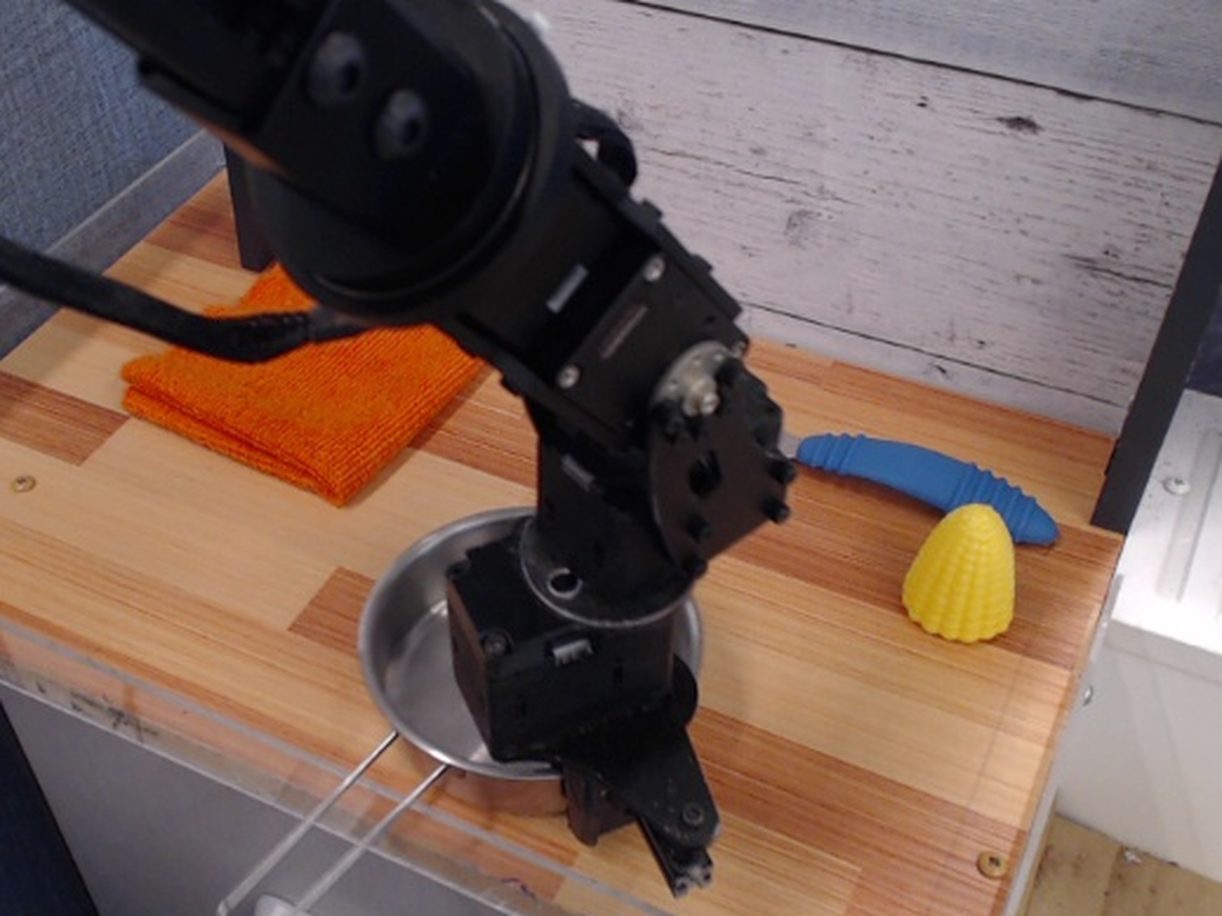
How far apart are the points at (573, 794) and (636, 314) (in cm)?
16.8
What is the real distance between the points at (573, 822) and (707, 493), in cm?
13.2
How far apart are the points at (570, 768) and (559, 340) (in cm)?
15.6
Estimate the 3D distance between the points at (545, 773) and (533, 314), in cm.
20.5
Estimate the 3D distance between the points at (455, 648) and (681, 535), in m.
0.075
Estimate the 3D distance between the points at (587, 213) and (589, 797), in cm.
17.7
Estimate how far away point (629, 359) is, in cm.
23.8
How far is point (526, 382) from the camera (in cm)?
22.6
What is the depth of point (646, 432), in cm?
25.6
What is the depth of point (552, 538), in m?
0.311
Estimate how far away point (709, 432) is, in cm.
26.3
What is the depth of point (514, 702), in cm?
31.8
